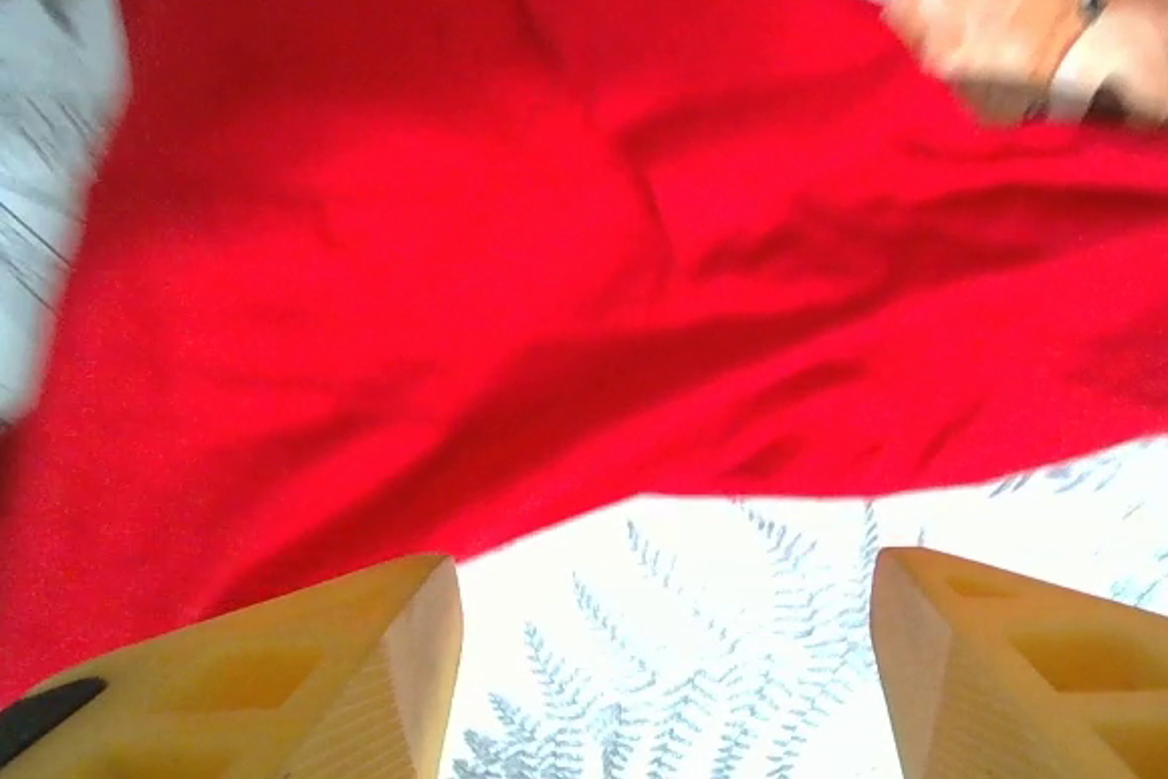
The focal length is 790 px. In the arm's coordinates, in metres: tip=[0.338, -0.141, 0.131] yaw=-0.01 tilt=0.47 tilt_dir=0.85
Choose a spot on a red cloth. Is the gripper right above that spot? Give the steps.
Red cloth: pixel (517, 206)
Going straight down, the gripper lands at: (526, 397)
Error right in the image ≈ 0.000 m
Error up in the image ≈ 0.047 m
Image right, in the arm's axes = (cos(yaw), sin(yaw)) = (cos(-0.01), sin(-0.01)) = (1.000, -0.010)
Image up, in the arm's axes = (-sin(yaw), cos(yaw)) = (0.010, 1.000)
Move = error right · image right + error up · image up = 0.000 · (1.000, -0.010) + 0.047 · (0.010, 1.000) = (0.000, 0.047) m
Goal = tip + move = (0.338, -0.141) + (0.000, 0.047) = (0.338, -0.094) m
Distance to move = √(0.000² + 0.047²) = 0.047 m
Lined up (within 0.02 m)? 0.047 ≥ 0.02, so no
